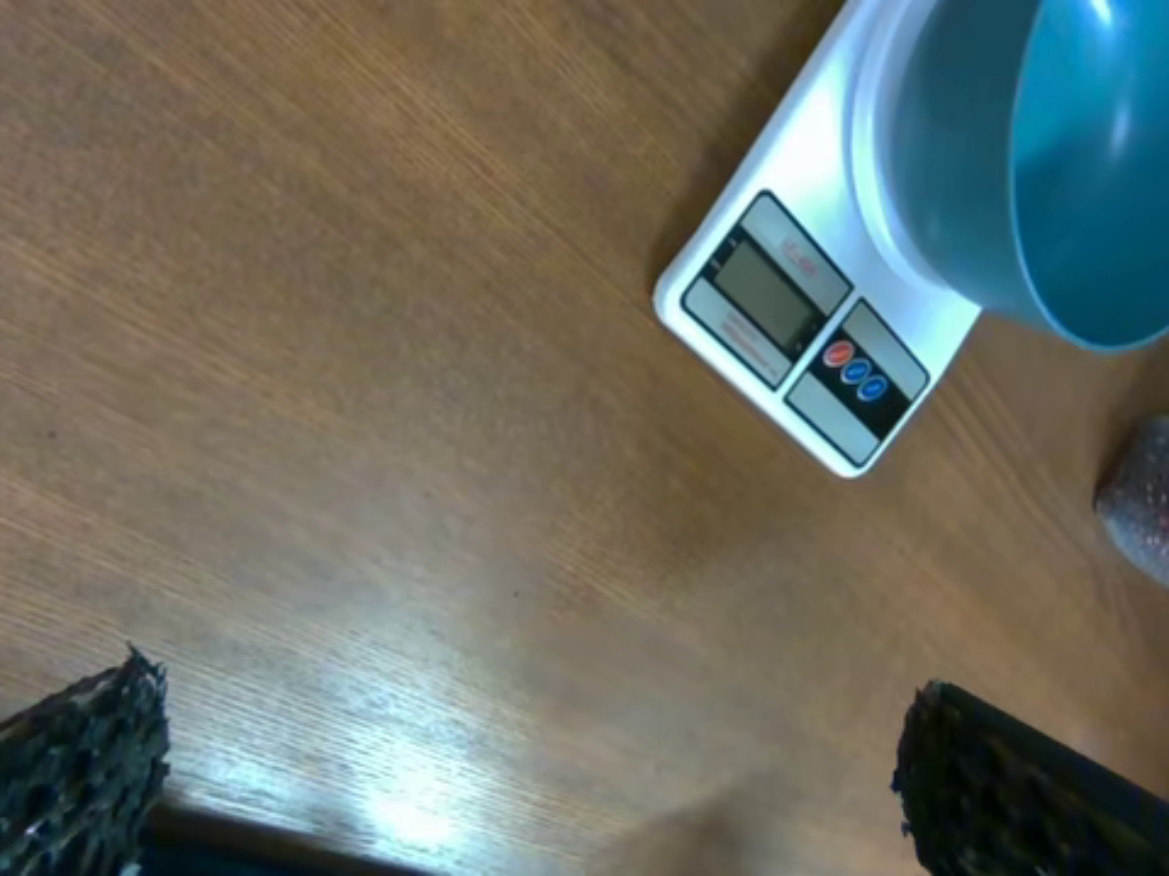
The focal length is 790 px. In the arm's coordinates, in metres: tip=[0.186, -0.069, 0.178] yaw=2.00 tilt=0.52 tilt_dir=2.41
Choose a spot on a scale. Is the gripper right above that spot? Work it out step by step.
Scale: pixel (809, 329)
Spot straight below the gripper: (273, 405)
Gap right in the picture ≈ 0.216 m
Gap up in the picture ≈ 0.019 m
Picture right, in the arm's axes = (cos(yaw), sin(yaw)) = (cos(2.00), sin(2.00)) = (-0.416, 0.909)
Picture up, in the arm's axes = (-sin(yaw), cos(yaw)) = (-0.909, -0.416)
Move = gap right × picture right + gap up × picture up = 0.216 × (-0.416, 0.909) + 0.019 × (-0.909, -0.416) = (-0.107, 0.188) m
Target = tip + move = (0.186, -0.069) + (-0.107, 0.188) = (0.079, 0.119) m
Length of the move = √((-0.107)² + 0.188²) = 0.216 m
Lined up (within 0.02 m)? 0.216 ≥ 0.02, so no
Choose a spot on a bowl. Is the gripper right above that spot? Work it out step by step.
Bowl: pixel (1094, 171)
Spot straight below the gripper: (273, 405)
Gap right in the picture ≈ 0.342 m
Gap up in the picture ≈ 0.087 m
Picture right, in the arm's axes = (cos(yaw), sin(yaw)) = (cos(2.00), sin(2.00)) = (-0.416, 0.909)
Picture up, in the arm's axes = (-sin(yaw), cos(yaw)) = (-0.909, -0.416)
Move = gap right × picture right + gap up × picture up = 0.342 × (-0.416, 0.909) + 0.087 × (-0.909, -0.416) = (-0.221, 0.275) m
Target = tip + move = (0.186, -0.069) + (-0.221, 0.275) = (-0.035, 0.206) m
Length of the move = √((-0.221)² + 0.275²) = 0.353 m
Lined up (within 0.02 m)? 0.353 ≥ 0.02, so no
